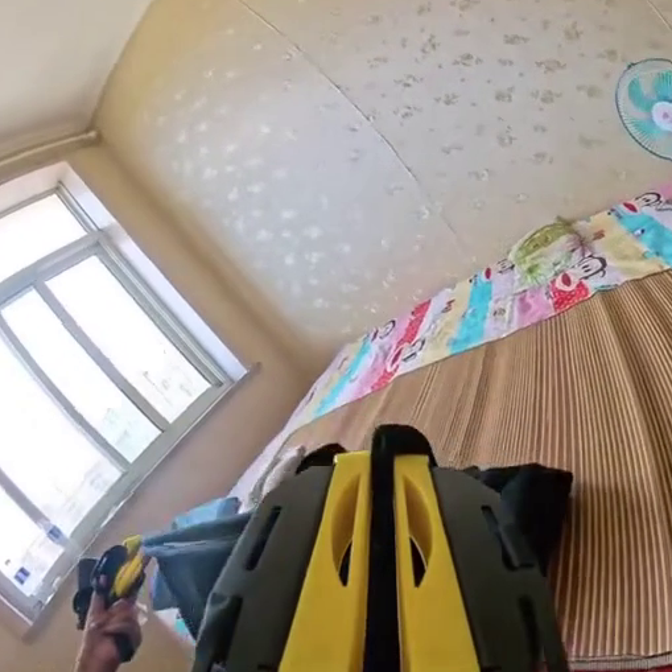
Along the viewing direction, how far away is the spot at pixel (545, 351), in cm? 82.5 cm
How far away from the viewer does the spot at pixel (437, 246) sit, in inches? 76.4 in
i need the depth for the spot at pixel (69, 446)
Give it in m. 1.750 m
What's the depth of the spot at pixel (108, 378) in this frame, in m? 2.078 m
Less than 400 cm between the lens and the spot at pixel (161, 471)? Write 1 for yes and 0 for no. 1
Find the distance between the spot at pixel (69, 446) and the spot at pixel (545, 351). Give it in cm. 229.7 cm
